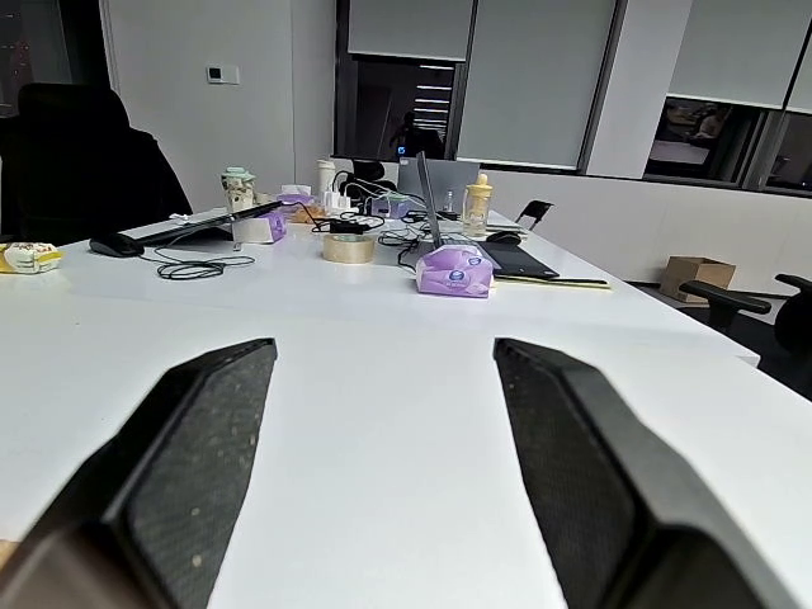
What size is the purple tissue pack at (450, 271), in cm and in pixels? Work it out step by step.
Real size ≈ 12.5 cm
Edges: (416, 271), (492, 271)
Apparent size = 492 - 416 = 76 px
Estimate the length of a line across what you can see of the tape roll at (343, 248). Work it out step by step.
Real size ≈ 10.4 cm
Edges: (324, 249), (373, 249)
Apparent size = 373 - 324 = 49 px
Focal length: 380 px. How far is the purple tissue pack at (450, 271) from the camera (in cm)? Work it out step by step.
Distance from the camera = focal length × real size / apparent size = 380 × 12.5 / 76 = 62.5 cm
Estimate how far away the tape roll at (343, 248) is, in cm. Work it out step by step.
Distance from the camera = focal length × real size / apparent size = 380 × 10.4 / 49 = 80.7 cm
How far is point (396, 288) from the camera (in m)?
0.665
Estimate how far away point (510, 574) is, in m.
0.205
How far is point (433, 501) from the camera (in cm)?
24.6
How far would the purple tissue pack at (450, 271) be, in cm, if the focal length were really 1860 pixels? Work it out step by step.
Distance from the camera = focal length × real size / apparent size = 1860 × 12.5 / 76 = 305.9 cm
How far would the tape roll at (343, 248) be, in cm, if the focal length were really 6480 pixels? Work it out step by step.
Distance from the camera = focal length × real size / apparent size = 6480 × 10.4 / 49 = 1375.3 cm
